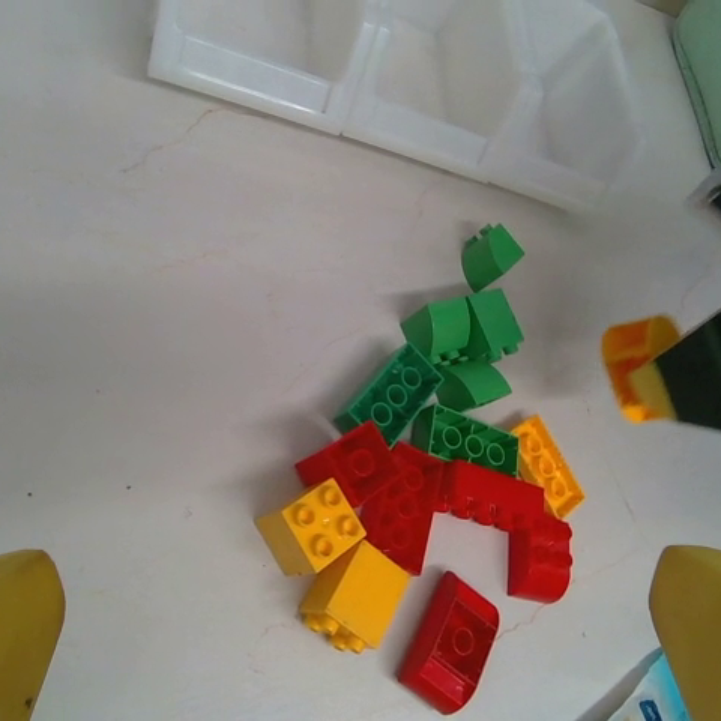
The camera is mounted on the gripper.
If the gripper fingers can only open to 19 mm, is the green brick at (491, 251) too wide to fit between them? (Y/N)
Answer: Y.
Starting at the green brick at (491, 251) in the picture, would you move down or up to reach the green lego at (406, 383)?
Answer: Down.
